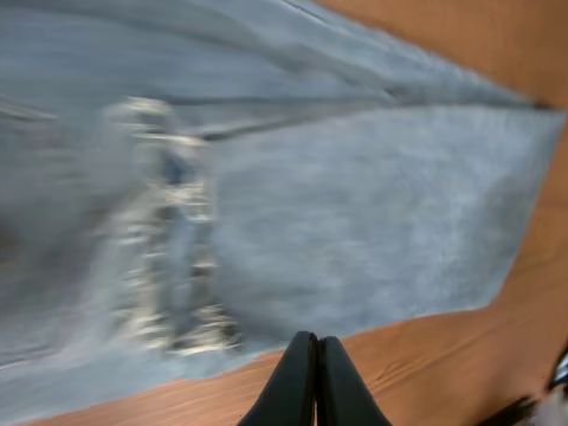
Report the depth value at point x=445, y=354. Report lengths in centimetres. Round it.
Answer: 43 centimetres.
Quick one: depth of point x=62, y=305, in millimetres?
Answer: About 206 millimetres from the camera.
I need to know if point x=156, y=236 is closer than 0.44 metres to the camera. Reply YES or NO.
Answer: YES.
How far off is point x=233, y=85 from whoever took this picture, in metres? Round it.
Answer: Point x=233, y=85 sits about 0.20 metres away.
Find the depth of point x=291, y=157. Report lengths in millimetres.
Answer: Roughly 222 millimetres.
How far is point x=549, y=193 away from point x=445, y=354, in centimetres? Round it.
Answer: Best guess: 22 centimetres.
